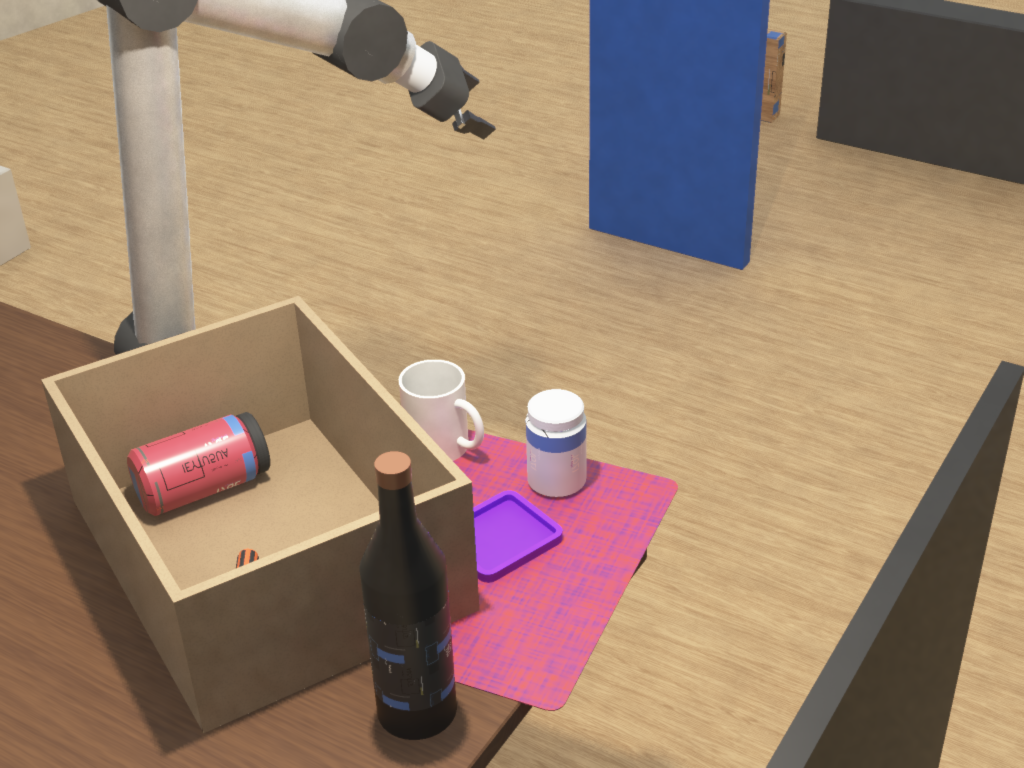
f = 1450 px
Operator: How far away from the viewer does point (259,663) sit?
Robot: Point (259,663) lies at roughly 4.4 feet from the camera.
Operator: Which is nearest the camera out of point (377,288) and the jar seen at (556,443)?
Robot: In the comparison between point (377,288) and the jar seen at (556,443), the closer to the camera is the jar seen at (556,443).
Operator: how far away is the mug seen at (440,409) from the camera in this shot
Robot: The mug seen at (440,409) sits 5.4 feet from the camera.
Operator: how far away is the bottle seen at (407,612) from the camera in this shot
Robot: From the viewpoint of this photo, the bottle seen at (407,612) is 4.1 feet away.
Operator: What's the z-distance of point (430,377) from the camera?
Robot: The camera is separated from point (430,377) by 5.6 feet.
